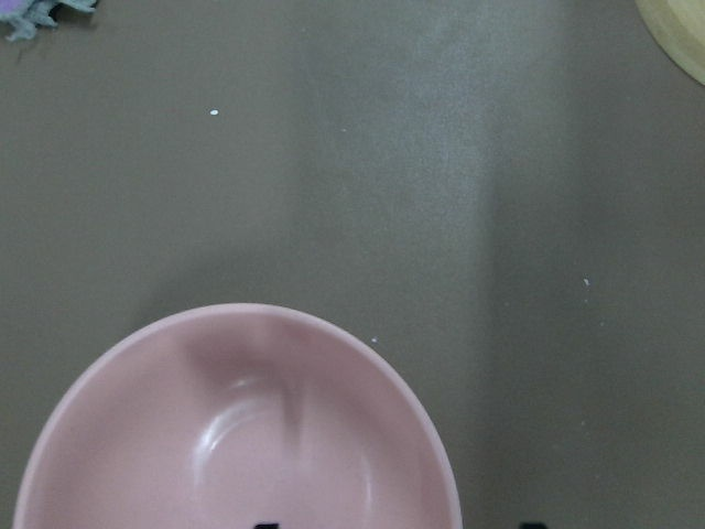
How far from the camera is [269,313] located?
170 mm

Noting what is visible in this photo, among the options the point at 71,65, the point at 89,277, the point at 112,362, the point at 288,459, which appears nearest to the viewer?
the point at 112,362

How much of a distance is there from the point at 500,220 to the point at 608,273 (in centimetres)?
4.9

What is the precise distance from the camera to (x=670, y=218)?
216 mm

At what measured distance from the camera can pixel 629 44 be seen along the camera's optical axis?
0.233 meters

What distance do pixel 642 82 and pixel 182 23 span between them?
218mm

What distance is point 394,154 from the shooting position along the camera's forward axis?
0.752ft

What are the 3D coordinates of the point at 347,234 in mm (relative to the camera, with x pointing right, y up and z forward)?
(-3, 13, 223)

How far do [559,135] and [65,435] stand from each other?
224 mm

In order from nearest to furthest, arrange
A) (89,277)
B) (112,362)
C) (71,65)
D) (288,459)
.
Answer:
(112,362), (288,459), (89,277), (71,65)

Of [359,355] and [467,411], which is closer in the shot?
[359,355]

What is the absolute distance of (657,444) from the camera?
0.653ft

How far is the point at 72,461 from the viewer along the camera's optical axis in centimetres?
16.4

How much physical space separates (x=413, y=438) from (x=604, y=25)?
0.205 meters

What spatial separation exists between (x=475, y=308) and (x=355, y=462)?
7.9cm

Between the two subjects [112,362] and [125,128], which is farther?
[125,128]

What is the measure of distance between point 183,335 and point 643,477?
0.182m

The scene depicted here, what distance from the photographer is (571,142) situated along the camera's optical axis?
22.5 cm

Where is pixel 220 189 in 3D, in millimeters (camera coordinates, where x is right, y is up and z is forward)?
(-60, 33, 231)

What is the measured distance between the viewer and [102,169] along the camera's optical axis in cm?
23.6

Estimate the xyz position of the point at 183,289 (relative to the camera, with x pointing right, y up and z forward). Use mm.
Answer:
(-74, -12, 223)

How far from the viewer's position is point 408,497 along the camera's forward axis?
0.177m

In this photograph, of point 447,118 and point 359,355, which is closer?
point 359,355
